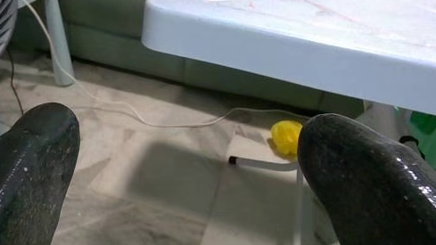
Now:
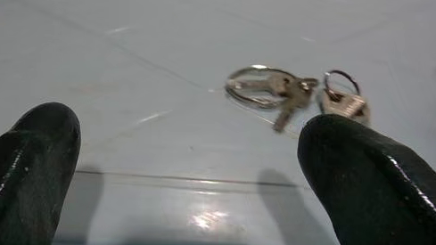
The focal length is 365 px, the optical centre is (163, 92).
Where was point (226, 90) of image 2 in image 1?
out of view
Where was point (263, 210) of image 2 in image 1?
out of view
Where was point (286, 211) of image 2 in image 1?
out of view
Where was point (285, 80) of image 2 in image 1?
out of view
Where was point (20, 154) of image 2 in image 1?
on the gripper
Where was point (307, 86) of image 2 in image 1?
out of view
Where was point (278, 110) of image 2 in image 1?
out of view
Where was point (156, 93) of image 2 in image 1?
out of view
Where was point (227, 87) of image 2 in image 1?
out of view
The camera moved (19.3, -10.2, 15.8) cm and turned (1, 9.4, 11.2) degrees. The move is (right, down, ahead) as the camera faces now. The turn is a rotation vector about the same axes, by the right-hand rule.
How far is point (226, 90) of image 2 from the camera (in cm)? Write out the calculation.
Same point in image 1: out of view, so can't triangulate
Depth by eye ≈ 21.1 cm
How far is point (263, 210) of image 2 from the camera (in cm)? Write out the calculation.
Same point in image 1: out of view, so can't triangulate
Depth by eye ≈ 13.8 cm
